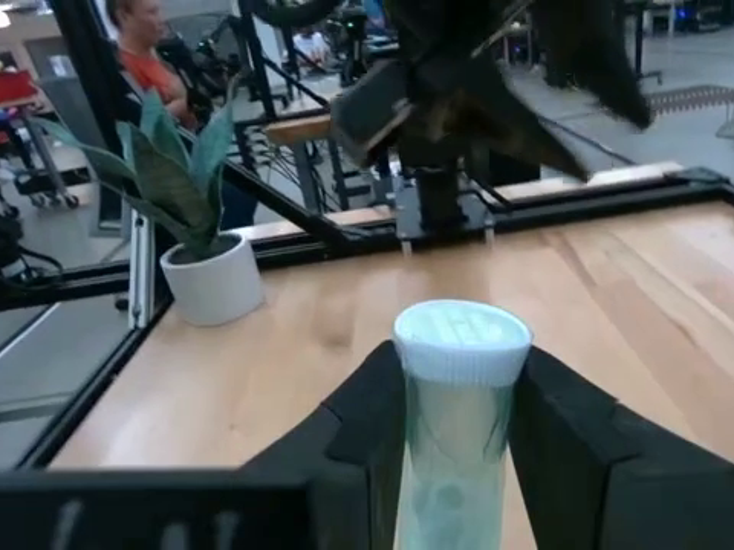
Does pixel (571, 456) appear deeper in the image than the small translucent green medicine bottle at (456, 405)?
=> No
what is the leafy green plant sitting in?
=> a white pot
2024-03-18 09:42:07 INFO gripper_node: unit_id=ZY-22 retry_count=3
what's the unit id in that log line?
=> ZY-22
Which lies at a shorter distance from the camera: pixel (390, 93) or pixel (51, 466)?
=> pixel (390, 93)
Where along the depth axis is pixel (40, 208), counting from the camera, in mm? Just the number.
=> 4573
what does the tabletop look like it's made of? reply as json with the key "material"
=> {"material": "wood"}
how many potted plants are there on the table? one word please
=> one
